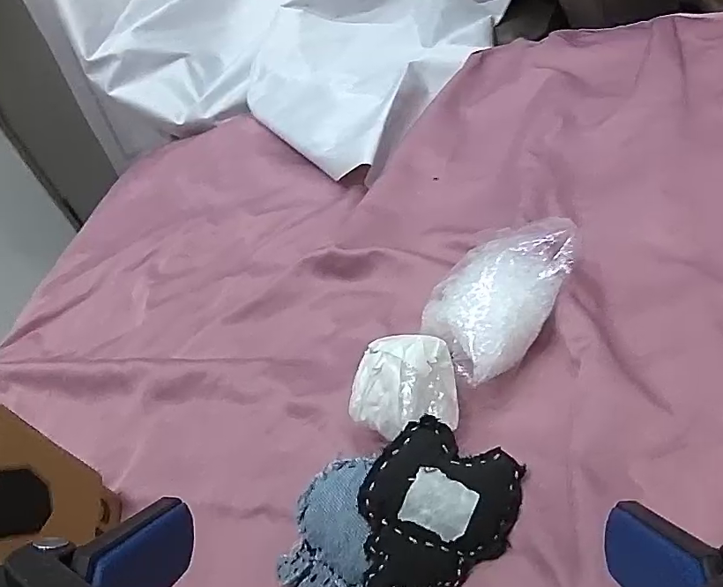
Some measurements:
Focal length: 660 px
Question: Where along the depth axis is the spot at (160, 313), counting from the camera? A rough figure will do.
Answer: 19 inches

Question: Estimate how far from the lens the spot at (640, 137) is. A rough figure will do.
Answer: 15 inches

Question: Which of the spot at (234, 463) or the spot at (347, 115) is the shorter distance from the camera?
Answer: the spot at (234, 463)

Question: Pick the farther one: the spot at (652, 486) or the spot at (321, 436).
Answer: the spot at (321, 436)

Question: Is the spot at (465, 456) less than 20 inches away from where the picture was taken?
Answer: yep

